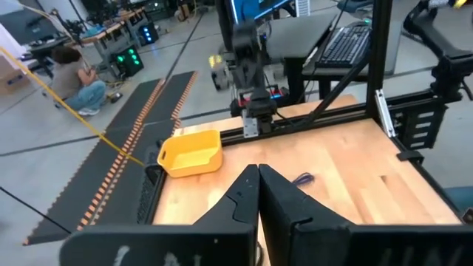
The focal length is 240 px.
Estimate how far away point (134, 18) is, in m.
5.580
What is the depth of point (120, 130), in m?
2.976
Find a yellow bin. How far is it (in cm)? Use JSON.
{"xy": [191, 154], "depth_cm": 86.8}
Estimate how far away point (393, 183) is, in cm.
59.7
